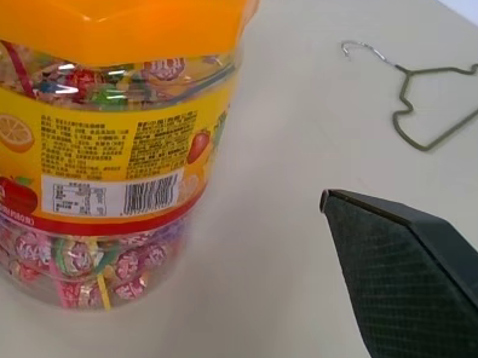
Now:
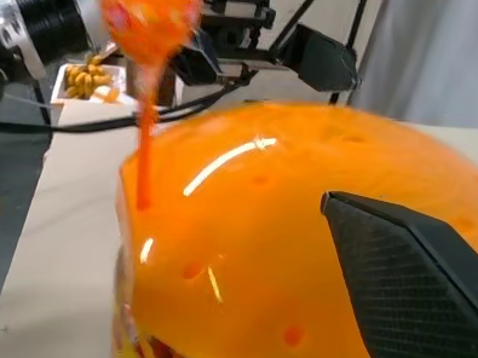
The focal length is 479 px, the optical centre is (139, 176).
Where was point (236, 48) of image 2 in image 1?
out of view
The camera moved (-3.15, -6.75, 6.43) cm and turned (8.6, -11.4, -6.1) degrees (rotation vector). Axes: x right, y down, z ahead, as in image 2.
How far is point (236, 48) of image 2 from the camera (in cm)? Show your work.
In image 1: out of view, so can't triangulate
Estimated depth ≈ 28.6 cm
